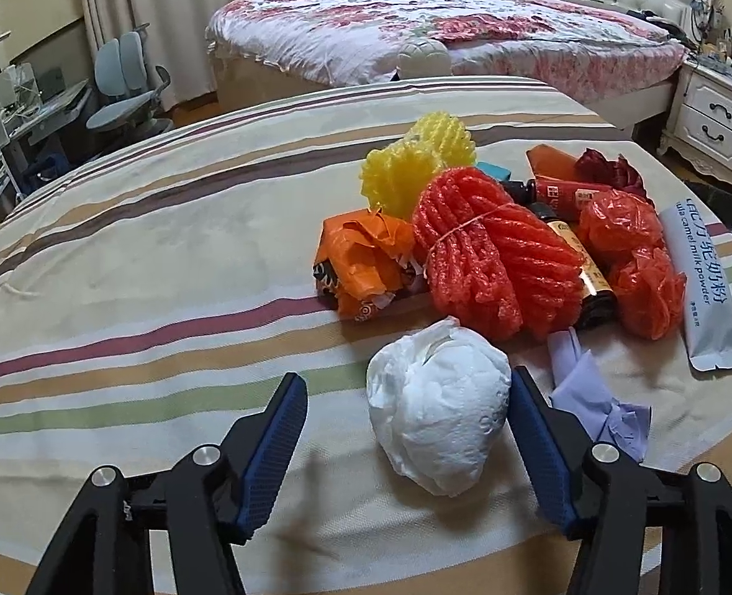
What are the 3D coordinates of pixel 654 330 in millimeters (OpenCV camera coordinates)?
(117, 15, 123)

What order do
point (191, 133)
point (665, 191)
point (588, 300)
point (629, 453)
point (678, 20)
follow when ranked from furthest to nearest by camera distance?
point (678, 20)
point (191, 133)
point (665, 191)
point (588, 300)
point (629, 453)

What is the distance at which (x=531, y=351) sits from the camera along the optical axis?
0.146 m

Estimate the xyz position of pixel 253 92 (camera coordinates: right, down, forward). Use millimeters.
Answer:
(-502, -859, 1407)

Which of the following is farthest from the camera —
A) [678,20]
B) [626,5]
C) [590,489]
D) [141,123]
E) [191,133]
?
[141,123]

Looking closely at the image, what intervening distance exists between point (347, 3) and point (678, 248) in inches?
57.04

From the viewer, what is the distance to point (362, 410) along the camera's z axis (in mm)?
139

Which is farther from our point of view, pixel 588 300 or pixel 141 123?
pixel 141 123

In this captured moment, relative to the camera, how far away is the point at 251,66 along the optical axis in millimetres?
1098

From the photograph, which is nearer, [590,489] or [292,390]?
[590,489]

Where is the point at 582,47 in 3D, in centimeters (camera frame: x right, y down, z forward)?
(56.2, -67.3, 73.5)

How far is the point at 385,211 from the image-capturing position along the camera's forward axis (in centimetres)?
19.8

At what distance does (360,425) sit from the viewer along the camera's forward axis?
0.135 m

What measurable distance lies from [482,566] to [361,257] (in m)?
0.119

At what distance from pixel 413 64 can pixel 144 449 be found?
603mm

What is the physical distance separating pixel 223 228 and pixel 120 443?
0.143 metres

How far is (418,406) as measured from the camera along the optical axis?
10.0cm

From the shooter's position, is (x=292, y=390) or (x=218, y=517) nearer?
(x=218, y=517)

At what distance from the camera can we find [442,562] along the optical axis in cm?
9.9

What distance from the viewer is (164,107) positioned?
7.174 ft

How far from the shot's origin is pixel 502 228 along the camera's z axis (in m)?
0.136

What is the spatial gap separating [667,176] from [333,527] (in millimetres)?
338

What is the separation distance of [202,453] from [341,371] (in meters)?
0.080
